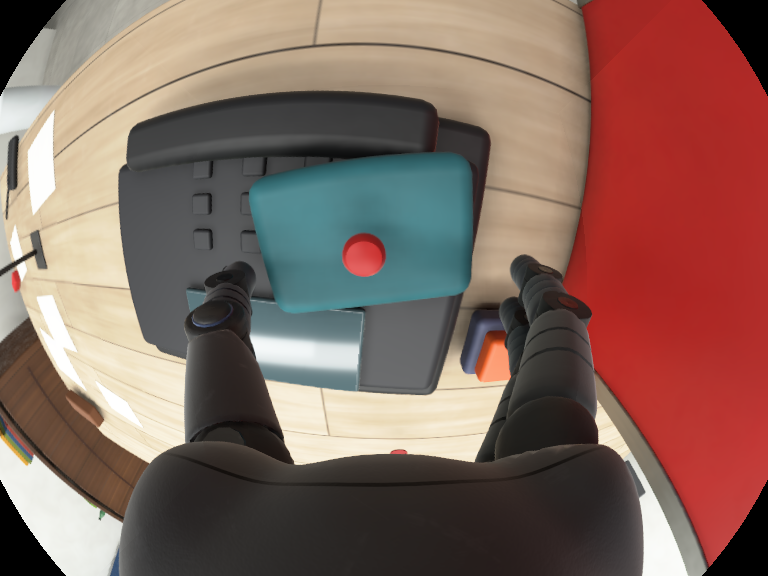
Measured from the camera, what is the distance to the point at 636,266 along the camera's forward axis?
0.158 meters

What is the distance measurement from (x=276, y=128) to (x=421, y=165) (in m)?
0.099

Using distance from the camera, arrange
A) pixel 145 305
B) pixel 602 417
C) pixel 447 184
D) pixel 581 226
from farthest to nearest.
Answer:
1. pixel 602 417
2. pixel 581 226
3. pixel 145 305
4. pixel 447 184

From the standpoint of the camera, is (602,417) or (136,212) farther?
(602,417)

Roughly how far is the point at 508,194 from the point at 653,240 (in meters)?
0.158

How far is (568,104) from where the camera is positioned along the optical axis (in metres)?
0.186

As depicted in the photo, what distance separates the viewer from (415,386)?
0.240 metres

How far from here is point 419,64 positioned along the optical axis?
18.0 cm

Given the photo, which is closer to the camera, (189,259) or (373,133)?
(373,133)

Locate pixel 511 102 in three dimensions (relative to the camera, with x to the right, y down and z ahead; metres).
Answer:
(0.130, -0.189, 0.193)

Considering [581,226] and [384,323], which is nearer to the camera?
[384,323]

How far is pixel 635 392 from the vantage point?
0.142 metres

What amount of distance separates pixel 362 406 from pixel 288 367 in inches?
7.64

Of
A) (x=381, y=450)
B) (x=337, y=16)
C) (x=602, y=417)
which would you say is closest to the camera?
(x=337, y=16)

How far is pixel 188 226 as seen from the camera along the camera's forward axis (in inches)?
6.87

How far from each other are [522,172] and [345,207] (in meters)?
0.208

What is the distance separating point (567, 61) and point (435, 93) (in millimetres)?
183

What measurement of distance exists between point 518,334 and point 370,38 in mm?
281

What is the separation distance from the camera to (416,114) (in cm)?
13.6

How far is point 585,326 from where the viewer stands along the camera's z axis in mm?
72

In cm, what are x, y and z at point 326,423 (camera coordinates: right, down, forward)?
(-9.8, 23.1, 39.1)

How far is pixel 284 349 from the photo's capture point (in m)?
0.211

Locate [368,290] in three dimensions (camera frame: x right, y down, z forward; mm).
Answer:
(-9, 1, 151)
